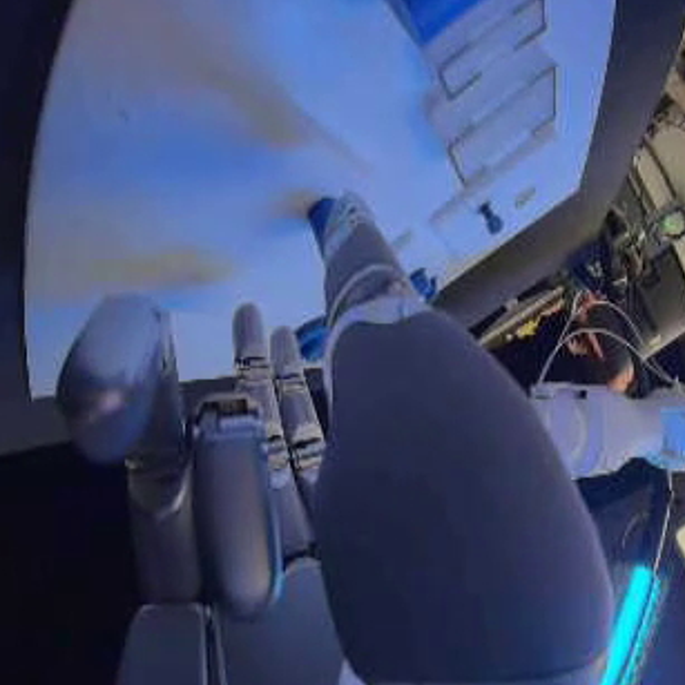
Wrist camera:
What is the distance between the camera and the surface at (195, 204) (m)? 0.120 m, roughly.
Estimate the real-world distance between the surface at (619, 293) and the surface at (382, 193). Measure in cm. About 67.4 cm.
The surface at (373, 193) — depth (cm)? Its depth is about 17.0 cm.
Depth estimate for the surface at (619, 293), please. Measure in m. About 0.494 m from the camera.
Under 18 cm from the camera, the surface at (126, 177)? Yes.
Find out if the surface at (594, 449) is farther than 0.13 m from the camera Yes.
